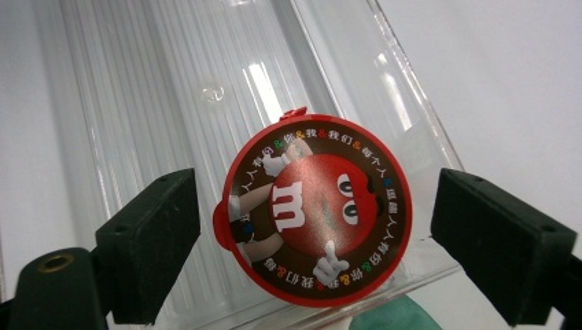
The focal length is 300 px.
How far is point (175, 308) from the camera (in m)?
0.156
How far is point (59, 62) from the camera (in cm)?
19.0
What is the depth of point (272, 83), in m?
0.198
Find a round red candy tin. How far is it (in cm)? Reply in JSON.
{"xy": [312, 220], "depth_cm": 9.5}
